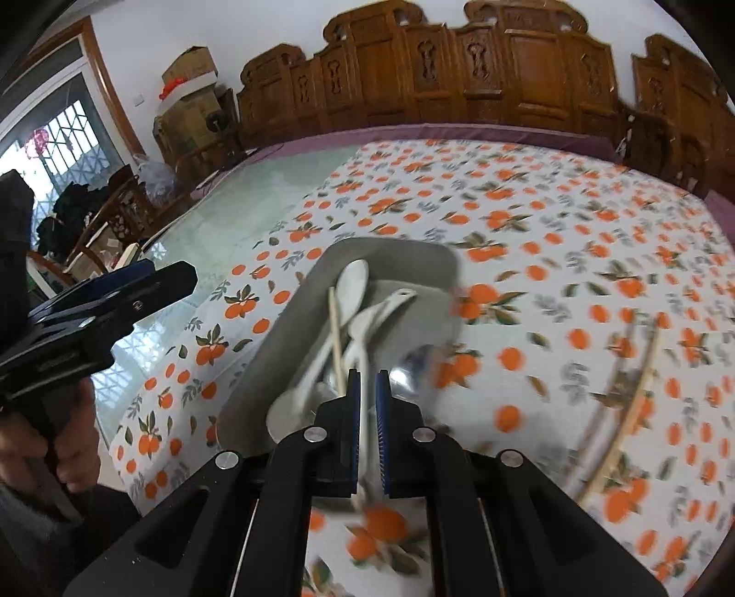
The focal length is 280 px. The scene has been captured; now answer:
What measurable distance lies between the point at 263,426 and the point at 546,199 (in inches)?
16.98

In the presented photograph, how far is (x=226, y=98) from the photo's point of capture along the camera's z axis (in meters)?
1.413

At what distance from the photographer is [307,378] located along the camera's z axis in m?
0.213

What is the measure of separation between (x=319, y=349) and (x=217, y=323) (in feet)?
0.520

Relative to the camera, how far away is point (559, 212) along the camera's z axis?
0.291 metres

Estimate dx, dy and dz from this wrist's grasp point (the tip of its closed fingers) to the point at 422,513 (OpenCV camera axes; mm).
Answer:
(35, 95, 16)

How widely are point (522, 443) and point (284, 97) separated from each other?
1813mm

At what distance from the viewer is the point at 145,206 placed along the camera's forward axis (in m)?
1.047

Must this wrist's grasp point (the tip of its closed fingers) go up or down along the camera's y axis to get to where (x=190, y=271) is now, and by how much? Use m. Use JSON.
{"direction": "up", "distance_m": 0.057}

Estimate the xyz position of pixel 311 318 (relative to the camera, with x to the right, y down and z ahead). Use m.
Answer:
(-0.049, 0.008, 0.250)

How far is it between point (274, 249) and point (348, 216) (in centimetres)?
11.6

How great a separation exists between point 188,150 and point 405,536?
2.132 metres

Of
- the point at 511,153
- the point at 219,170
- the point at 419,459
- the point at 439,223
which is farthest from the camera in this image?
the point at 219,170

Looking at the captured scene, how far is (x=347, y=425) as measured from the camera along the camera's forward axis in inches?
3.38

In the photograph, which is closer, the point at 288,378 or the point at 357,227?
the point at 288,378

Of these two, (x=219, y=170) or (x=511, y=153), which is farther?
(x=219, y=170)

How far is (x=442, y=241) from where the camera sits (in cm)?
30.6

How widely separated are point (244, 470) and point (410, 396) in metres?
0.144

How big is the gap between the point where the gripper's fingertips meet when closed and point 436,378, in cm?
9.3

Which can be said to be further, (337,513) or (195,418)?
(195,418)

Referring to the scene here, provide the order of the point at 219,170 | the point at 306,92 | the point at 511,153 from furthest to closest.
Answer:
the point at 219,170 → the point at 306,92 → the point at 511,153

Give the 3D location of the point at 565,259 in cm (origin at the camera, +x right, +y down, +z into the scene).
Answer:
(21.2, -5.4, 24.4)

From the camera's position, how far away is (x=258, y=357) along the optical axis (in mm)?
198

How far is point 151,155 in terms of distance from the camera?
1392 millimetres

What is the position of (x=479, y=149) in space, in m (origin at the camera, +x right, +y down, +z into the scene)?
(0.227, -0.321, 0.465)

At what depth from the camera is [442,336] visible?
0.227 m

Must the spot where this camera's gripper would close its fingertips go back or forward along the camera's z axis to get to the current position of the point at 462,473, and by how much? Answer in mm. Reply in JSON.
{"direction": "back", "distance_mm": 67}
